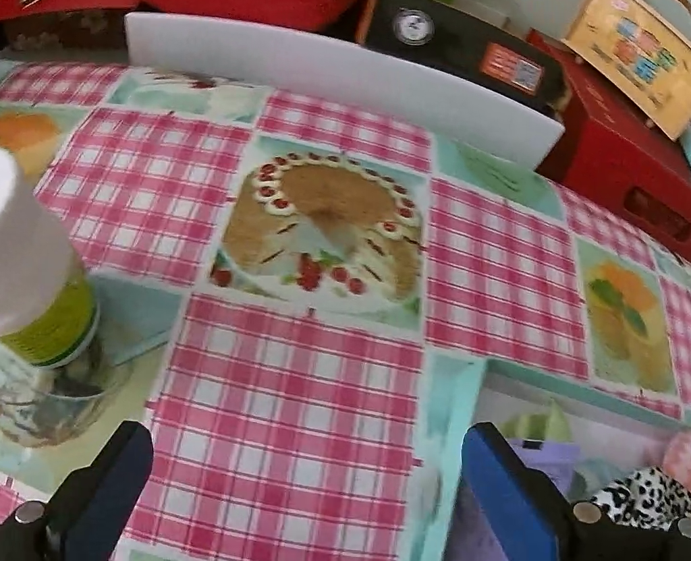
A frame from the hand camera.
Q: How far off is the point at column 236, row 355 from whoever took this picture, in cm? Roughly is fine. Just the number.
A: 19
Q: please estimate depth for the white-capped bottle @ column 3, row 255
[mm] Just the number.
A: 96
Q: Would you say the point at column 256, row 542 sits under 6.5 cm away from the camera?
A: no
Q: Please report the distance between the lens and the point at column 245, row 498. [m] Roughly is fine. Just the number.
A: 0.15
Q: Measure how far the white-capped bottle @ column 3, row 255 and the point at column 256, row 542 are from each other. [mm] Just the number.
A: 147
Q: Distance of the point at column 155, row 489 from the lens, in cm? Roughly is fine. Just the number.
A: 15
